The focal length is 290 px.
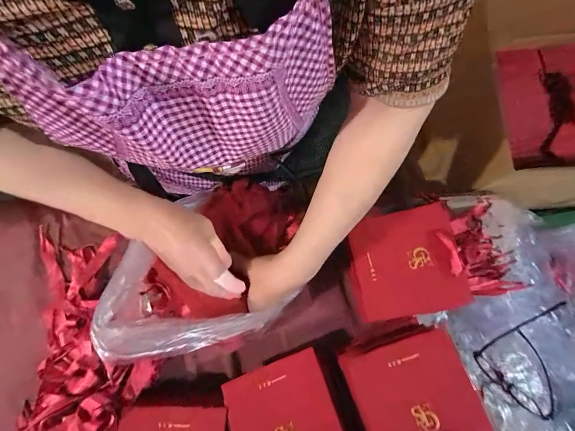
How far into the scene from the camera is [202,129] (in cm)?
22.9

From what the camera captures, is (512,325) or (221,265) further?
(512,325)

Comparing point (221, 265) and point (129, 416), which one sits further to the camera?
point (129, 416)

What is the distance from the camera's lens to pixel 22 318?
1.628 feet

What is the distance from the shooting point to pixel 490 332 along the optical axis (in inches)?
17.66

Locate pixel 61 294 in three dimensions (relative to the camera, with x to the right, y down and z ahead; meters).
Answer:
(-0.367, 0.128, 0.483)

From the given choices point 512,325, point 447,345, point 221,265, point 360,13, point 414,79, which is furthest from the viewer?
point 512,325

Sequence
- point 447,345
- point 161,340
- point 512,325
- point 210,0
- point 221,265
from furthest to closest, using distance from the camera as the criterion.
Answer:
1. point 512,325
2. point 447,345
3. point 221,265
4. point 161,340
5. point 210,0

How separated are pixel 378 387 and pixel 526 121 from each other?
0.817 metres

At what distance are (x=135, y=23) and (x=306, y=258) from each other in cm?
26.3

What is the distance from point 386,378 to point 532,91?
2.736ft

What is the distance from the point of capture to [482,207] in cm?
50.4

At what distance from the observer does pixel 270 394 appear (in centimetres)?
41.7

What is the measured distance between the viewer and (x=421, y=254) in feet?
1.343

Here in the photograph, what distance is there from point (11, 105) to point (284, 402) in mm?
433

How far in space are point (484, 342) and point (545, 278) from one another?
0.142 metres

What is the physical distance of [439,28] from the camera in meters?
0.188

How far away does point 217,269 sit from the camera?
1.141 feet

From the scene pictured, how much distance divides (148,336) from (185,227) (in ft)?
0.393

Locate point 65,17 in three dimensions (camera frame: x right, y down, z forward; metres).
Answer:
(-0.119, -0.106, 0.154)

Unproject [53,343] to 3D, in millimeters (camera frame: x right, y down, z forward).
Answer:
(-366, 199, 468)

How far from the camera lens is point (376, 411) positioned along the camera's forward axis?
0.383 m

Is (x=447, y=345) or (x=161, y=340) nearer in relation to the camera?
(x=161, y=340)
